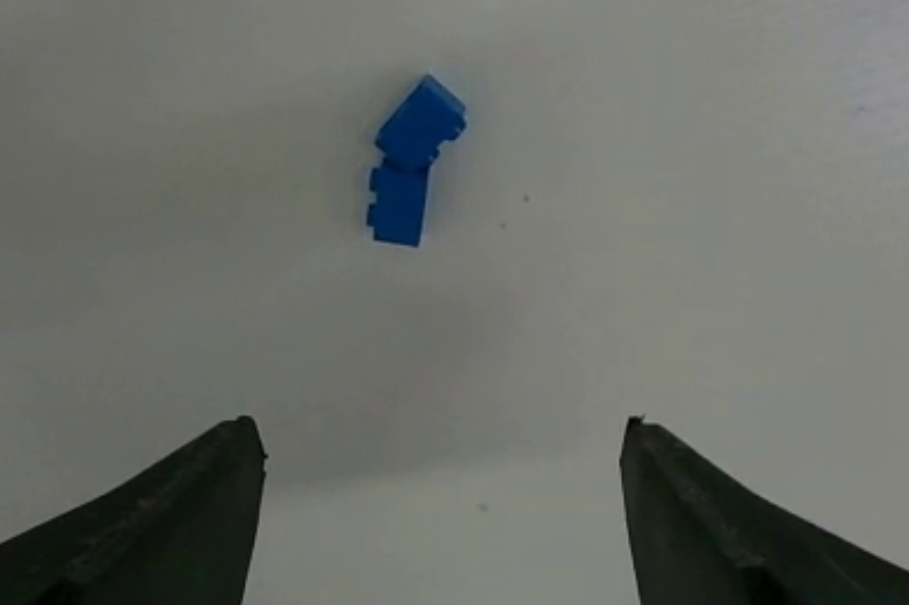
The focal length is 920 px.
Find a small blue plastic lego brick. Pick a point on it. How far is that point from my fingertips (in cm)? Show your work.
Where the fingertips would meet: pixel (436, 442), depth ≈ 14.9 cm
Small blue plastic lego brick: pixel (426, 122), depth ≈ 17.8 cm
Forward = object depth − fingertip depth = 17.8 − 14.9 = 2.9 cm
Right of the fingertips ≈ -0.3 cm
Down from the fingertips ≈ -5.8 cm
Distance = √(forward² + right² + down²) = √(2.9² + (-0.3)² + (-5.8)²) = 6.5 cm
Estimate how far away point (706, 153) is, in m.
0.183
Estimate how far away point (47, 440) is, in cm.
23.1
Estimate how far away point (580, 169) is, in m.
0.186
